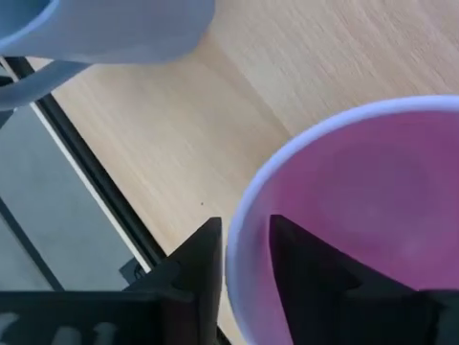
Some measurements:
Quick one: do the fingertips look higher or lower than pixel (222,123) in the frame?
lower
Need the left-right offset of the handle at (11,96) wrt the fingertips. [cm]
10.2 to the left
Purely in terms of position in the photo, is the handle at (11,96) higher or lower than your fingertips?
higher
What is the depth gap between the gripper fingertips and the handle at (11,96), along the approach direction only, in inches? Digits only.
1.8
